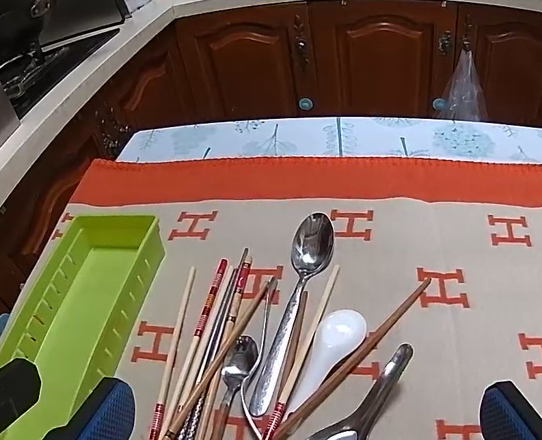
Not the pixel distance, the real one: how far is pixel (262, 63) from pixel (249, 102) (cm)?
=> 13.0
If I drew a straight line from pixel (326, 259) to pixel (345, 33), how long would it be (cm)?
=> 79.0
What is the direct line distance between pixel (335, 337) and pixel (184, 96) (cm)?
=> 93.6
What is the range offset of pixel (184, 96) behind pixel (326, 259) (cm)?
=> 70.4
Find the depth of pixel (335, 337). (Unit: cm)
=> 32.2
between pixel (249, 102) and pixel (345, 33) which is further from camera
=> pixel (249, 102)
